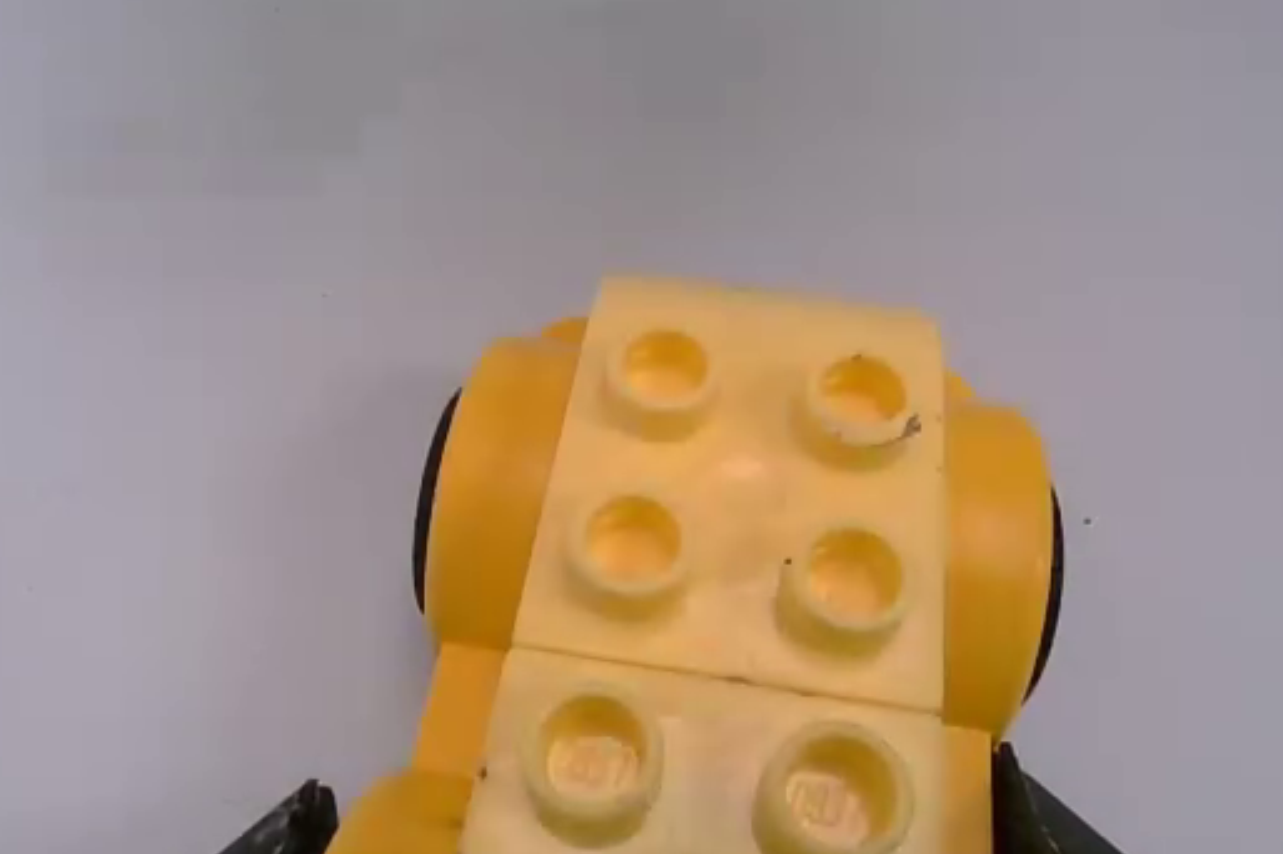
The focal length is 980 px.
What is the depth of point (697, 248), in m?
0.144
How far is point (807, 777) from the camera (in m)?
0.067
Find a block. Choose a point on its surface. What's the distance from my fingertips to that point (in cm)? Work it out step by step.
Where the fingertips would meet: at (628, 840), depth ~ 9.5 cm
Block: at (742, 515), depth ~ 7.5 cm
Forward = object depth - fingertip depth = 7.5 - 9.5 = -2.0 cm
Right of the fingertips ~ 0.9 cm
Down from the fingertips ~ -3.2 cm
Total distance = sqrt(forward**2 + right**2 + down**2) = sqrt((-2.0)**2 + 0.9**2 + (-3.2)**2) = 3.9 cm
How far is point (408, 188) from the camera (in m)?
0.149
